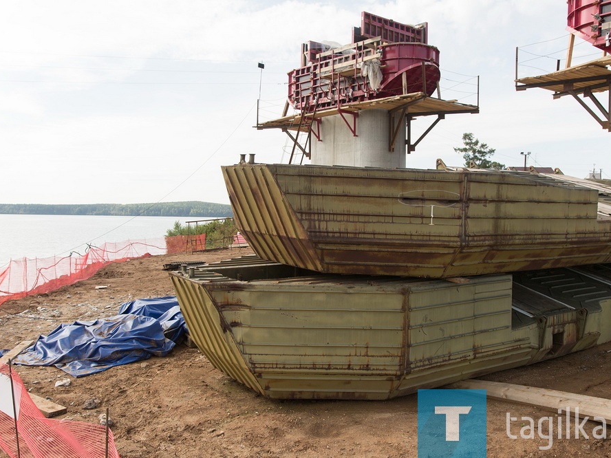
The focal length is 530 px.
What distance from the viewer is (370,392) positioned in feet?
18.3

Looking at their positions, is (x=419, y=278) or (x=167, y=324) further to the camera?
(x=167, y=324)

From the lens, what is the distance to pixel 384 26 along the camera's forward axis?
67.4 ft

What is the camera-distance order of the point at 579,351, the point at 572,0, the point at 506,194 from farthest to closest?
the point at 572,0, the point at 579,351, the point at 506,194

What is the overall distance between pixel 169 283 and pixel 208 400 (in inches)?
329

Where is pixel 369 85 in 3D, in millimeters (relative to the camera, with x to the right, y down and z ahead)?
(2227, -5016, 18543)

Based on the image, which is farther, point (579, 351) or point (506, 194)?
point (579, 351)

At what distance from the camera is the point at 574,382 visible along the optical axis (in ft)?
20.7

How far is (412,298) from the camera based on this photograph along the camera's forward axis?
5.35m

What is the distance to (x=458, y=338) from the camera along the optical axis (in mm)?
5707

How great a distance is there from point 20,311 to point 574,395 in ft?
33.4

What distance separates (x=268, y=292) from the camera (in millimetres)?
5202

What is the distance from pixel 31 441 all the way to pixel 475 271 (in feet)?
15.3

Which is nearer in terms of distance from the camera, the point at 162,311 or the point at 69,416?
the point at 69,416

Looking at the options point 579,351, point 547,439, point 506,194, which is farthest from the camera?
point 579,351

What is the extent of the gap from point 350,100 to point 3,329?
13.7 meters

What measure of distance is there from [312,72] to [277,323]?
17.3 m

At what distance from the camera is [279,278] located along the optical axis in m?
7.02

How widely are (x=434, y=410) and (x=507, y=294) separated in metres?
1.70

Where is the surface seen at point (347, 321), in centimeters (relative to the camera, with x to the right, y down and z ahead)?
(41, 92, 527)

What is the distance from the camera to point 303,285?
17.1ft

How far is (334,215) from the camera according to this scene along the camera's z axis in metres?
5.27

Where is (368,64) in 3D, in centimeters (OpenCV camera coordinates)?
(217, -566, 1829)
